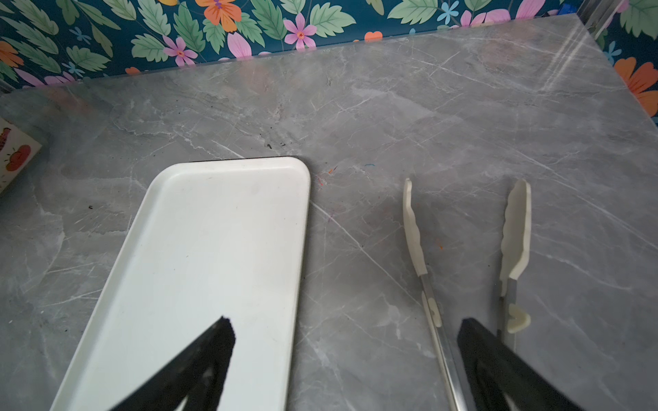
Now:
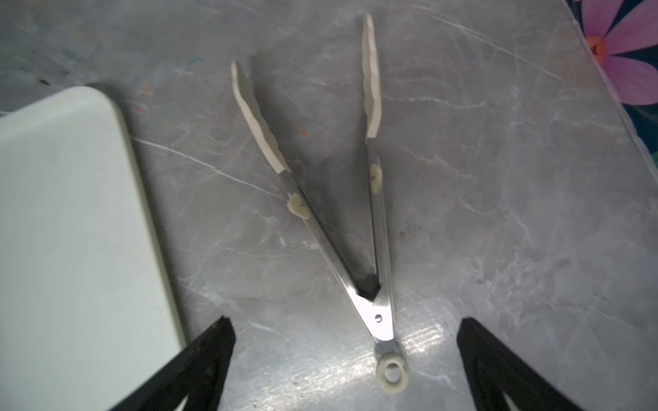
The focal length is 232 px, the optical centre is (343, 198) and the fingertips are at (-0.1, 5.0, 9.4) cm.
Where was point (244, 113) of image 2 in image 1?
[406, 220]
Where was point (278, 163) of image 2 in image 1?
[424, 267]
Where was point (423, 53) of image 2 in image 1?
[564, 221]
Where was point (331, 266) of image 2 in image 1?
[450, 385]
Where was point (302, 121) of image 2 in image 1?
[441, 236]
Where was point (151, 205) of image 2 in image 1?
[303, 252]
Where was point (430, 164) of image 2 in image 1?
[564, 326]
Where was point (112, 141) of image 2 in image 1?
[297, 198]
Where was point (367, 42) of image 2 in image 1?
[522, 202]
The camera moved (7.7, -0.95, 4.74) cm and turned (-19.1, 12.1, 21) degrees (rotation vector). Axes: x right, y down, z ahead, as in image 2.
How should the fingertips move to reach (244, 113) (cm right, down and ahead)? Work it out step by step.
In image 1: (406, 220)
Lens distortion: small
Corrected for the turn = (406, 220) rotated by (19.1, -12.1, -21) degrees = (347, 128)
Shift in x = 347 - 244 = 103 px
Pixels from centre = 347 - 343 = 4 px
Depth = (focal length × move right - pixels from centre × move ahead) / shift = (232 × 7.7 - 4 × 4.74) / 103 = (1786.4 - 18.96) / 103 = 1767.44 / 103 = 17.2 cm
Right of the camera ≈ -7.4 cm
Down from the camera ≈ -6.0 cm
From the fingertips = (right, down, depth) - fingertips = (-7.4, -6.0, 17.2) - (-0.1, 5.0, 9.4) = (-7.3, -11.0, 7.8) cm
Between the fingers? no
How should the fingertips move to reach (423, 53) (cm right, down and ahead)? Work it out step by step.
In image 1: (564, 221)
Lens distortion: small
Corrected for the turn = (564, 221) rotated by (19.1, -12.1, -21) degrees = (479, 80)
Shift in x = 479 - 423 = 56 px
Pixels from centre = 479 - 343 = 136 px
Depth = (focal length × move right - pixels from centre × move ahead) / shift = (232 × 7.7 - 136 × 4.74) / 56 = (1786.4 - 644.64) / 56 = 1141.76 / 56 = 20.4 cm
Right of the camera ≈ 6.9 cm
Down from the camera ≈ -12.0 cm
From the fingertips = (right, down, depth) - fingertips = (6.9, -12.0, 20.4) - (-0.1, 5.0, 9.4) = (7.0, -17.0, 11.0) cm
Between the fingers? no
